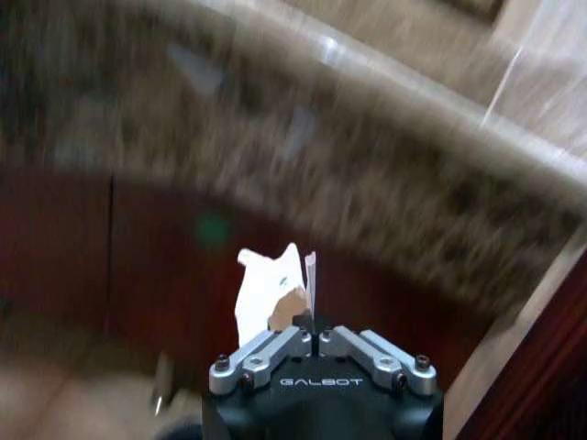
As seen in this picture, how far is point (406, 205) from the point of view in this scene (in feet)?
1.583

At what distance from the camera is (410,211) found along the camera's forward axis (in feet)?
1.573
